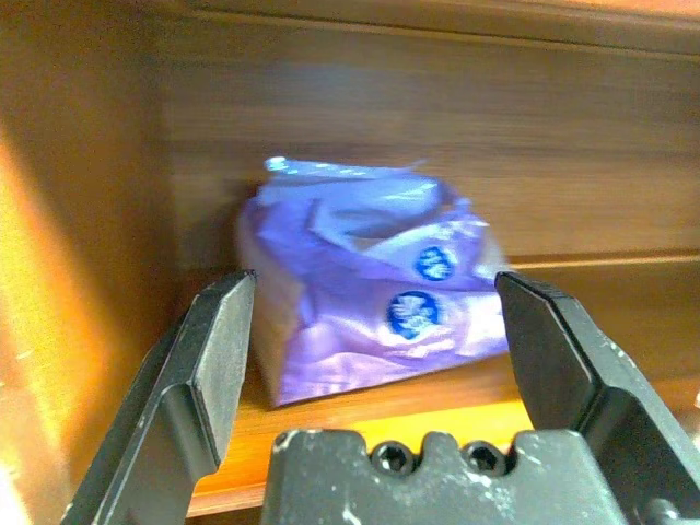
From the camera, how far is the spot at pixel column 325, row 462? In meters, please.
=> Depth: 0.060 m.
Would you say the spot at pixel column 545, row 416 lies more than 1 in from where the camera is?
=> yes
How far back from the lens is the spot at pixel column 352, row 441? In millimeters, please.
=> It's 64 mm away.
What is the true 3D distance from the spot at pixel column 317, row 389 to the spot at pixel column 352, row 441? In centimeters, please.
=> ~13.8 cm
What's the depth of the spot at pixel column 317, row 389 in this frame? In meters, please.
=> The camera is 0.198 m from the spot at pixel column 317, row 389.
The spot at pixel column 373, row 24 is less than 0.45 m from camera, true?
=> yes
